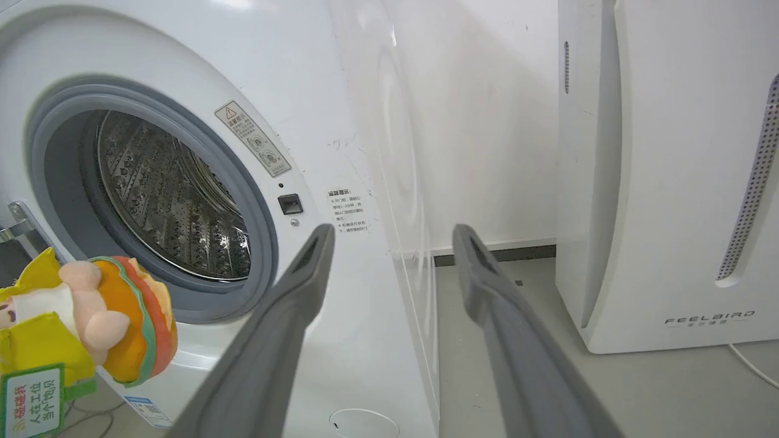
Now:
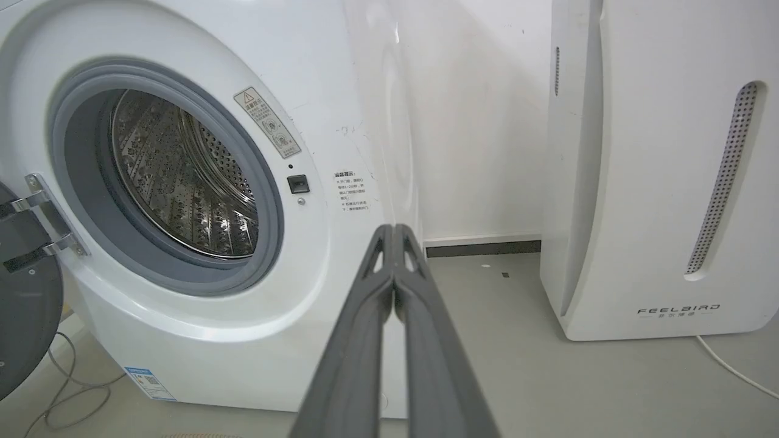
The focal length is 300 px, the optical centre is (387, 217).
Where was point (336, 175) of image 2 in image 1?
[330, 194]
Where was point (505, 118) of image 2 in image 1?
[511, 119]
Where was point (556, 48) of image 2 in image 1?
[565, 43]
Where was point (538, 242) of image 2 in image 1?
[553, 247]
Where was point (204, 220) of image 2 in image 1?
[203, 239]
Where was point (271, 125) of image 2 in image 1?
[257, 142]
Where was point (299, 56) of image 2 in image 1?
[281, 64]
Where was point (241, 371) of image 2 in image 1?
hidden
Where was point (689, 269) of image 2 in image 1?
[720, 274]
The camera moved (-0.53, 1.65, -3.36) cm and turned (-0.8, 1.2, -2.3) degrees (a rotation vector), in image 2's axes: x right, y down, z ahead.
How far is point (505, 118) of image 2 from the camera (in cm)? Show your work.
In image 1: (511, 119)
Lens distortion: small
With the camera's turn undone = (511, 119) rotated by (0.8, -1.2, 2.3) degrees = (508, 120)
Disparity in x = 508 - 505 = 3 px, too small to triangulate
Estimated depth ≈ 74.0 cm
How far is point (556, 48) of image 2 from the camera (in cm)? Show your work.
In image 1: (565, 43)
Lens distortion: small
With the camera's turn undone = (565, 43) rotated by (0.8, -1.2, 2.3) degrees = (565, 47)
Disparity in x = 565 - 556 = 9 px, too small to triangulate
Estimated depth ≈ 50.0 cm
